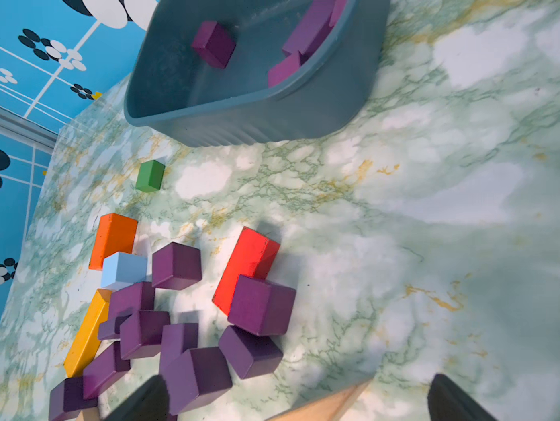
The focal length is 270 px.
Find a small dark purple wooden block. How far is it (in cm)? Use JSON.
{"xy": [68, 403], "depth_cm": 25.9}
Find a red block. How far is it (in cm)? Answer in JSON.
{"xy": [255, 250], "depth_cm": 19.4}
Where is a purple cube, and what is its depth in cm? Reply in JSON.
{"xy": [252, 354], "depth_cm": 15.7}
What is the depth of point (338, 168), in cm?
19.2
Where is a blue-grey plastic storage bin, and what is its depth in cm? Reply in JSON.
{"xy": [207, 106], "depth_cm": 17.9}
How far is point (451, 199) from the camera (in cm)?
15.0
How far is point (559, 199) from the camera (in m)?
0.126
